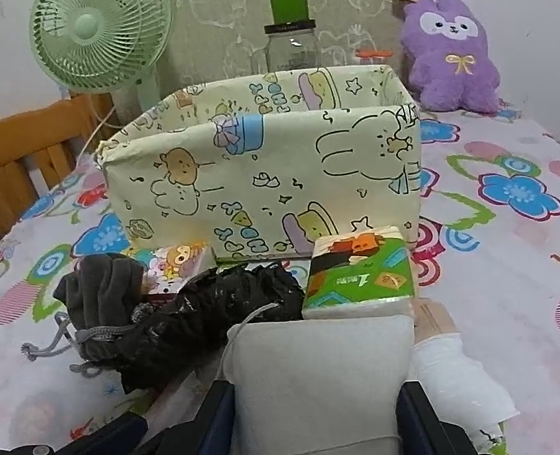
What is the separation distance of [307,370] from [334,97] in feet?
0.888

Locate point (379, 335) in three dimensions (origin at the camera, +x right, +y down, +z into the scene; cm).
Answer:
(3.1, 3.3, 11.2)

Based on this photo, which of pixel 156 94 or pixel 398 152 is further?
pixel 156 94

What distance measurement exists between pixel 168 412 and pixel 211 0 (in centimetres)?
65.0

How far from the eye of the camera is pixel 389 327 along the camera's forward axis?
116mm

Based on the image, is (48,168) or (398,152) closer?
(398,152)

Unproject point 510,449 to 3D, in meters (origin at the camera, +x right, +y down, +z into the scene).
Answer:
(0.095, 0.088, 0.117)

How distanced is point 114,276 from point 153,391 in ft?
0.209

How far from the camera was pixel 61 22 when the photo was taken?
399 mm

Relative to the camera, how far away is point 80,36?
1.327ft

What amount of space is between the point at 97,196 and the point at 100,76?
174mm

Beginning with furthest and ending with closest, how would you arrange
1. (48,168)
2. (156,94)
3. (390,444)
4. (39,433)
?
(48,168) → (156,94) → (39,433) → (390,444)

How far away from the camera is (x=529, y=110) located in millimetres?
593

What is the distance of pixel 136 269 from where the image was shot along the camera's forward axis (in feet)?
0.652

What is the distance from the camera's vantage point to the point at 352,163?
0.664ft

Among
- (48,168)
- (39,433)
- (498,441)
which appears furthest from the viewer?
(48,168)

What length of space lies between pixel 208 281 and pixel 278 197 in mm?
68

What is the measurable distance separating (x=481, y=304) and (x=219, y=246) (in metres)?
0.164

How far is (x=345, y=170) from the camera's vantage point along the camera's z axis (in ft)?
0.673

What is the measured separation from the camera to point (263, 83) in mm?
326

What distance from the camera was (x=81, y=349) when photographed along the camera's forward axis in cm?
18.4

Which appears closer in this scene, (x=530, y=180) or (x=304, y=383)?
(x=304, y=383)

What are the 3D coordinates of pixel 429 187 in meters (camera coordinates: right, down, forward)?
(0.124, -0.037, 0.304)
